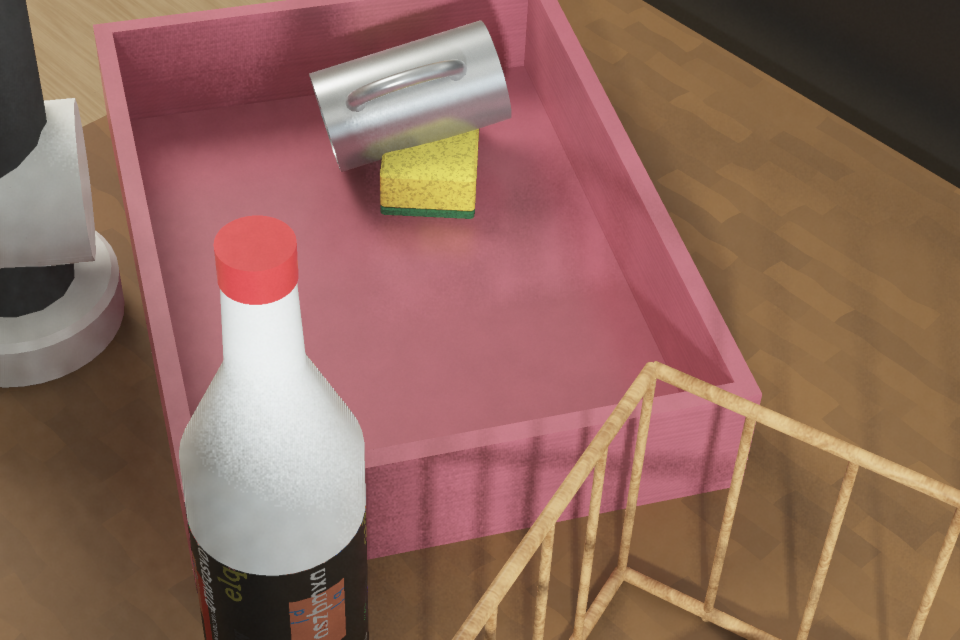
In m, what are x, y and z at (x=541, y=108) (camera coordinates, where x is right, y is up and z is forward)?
(0.042, 0.144, 1.155)

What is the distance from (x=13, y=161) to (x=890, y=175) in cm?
56.8

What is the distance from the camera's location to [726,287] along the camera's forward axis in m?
1.042

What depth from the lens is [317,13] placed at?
111.1cm

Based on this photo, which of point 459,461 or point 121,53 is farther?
point 121,53

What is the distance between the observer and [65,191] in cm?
89.5

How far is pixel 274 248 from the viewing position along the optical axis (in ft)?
2.013

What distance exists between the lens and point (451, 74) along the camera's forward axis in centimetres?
102.0

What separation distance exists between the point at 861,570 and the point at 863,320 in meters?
0.189

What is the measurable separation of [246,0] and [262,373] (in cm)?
175.6

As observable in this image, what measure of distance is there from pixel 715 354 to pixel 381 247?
24.6 cm

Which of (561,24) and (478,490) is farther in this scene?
(561,24)

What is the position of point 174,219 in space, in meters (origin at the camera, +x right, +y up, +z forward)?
(-0.192, 0.063, 1.064)

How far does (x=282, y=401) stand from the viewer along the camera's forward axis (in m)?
0.653

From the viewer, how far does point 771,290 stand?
1041mm

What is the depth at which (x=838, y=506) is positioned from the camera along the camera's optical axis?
76.2cm

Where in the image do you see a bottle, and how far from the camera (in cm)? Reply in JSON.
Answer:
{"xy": [273, 463], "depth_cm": 66.1}

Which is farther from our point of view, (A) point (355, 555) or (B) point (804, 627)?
(B) point (804, 627)
